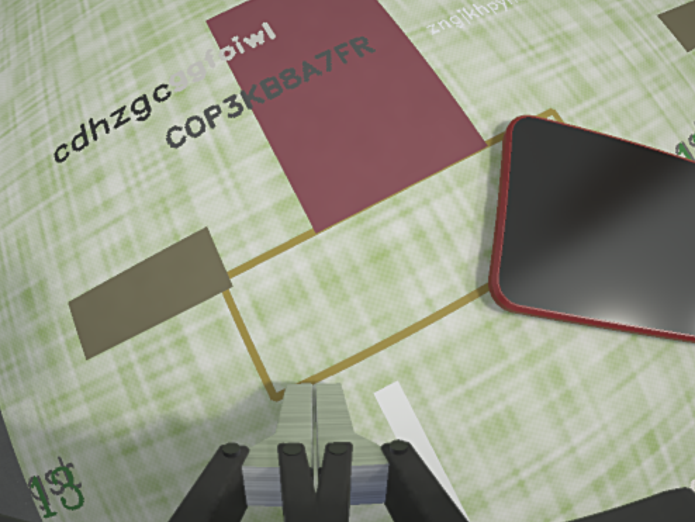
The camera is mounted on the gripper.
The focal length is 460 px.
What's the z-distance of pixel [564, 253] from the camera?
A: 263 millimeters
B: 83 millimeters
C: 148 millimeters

C

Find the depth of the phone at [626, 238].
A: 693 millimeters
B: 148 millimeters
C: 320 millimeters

B

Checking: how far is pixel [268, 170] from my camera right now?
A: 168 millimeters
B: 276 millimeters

A

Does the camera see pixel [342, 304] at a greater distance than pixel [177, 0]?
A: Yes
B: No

B

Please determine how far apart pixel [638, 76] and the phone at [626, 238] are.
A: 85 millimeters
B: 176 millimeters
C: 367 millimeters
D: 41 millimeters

A

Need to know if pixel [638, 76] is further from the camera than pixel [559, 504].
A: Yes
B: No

A

